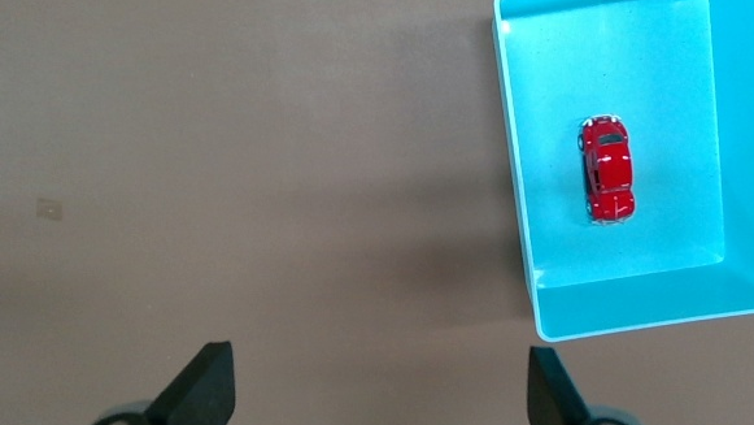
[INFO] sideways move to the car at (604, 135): Right 20cm
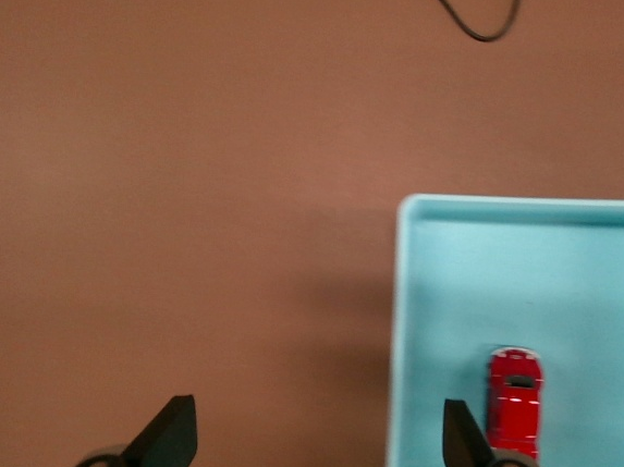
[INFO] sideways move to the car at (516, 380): Right 15cm
